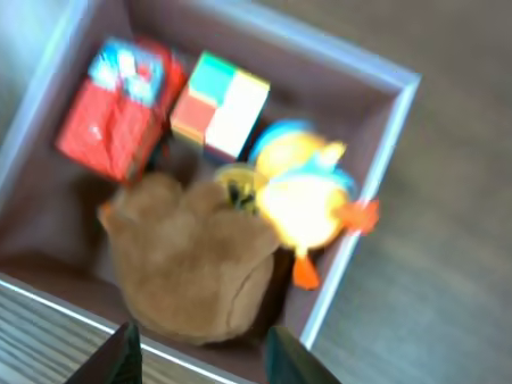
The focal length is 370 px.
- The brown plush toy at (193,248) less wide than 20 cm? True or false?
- True
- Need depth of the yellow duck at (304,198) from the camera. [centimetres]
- 21.1 cm
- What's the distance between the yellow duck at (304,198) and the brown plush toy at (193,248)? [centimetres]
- 6.9 cm
